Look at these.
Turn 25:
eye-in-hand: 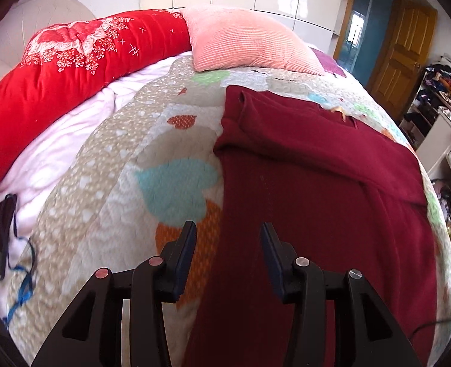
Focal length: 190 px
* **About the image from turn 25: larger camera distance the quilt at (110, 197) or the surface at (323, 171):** surface at (323, 171)
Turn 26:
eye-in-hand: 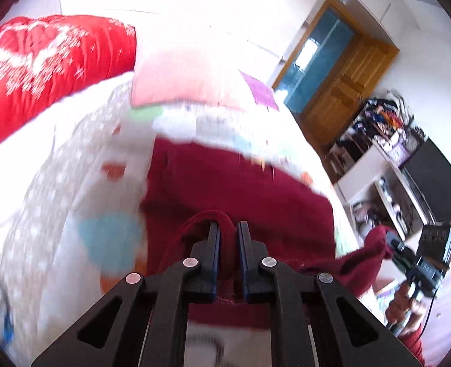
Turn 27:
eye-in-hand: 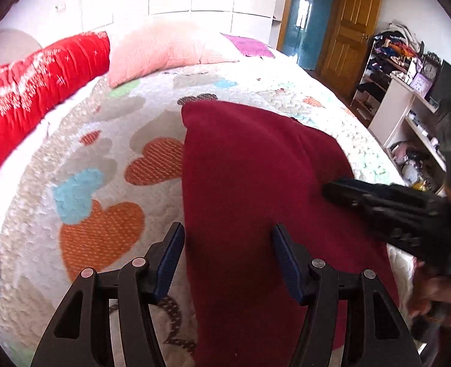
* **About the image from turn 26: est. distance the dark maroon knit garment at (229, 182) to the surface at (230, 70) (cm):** 37.6
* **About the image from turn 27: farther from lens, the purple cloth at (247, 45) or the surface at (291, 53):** surface at (291, 53)
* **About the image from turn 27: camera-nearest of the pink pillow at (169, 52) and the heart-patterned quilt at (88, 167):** heart-patterned quilt
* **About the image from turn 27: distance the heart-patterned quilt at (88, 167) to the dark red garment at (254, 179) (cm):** 22.9
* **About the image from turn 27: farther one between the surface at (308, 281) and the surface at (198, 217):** surface at (198, 217)
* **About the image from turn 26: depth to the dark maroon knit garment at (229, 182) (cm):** 32.4
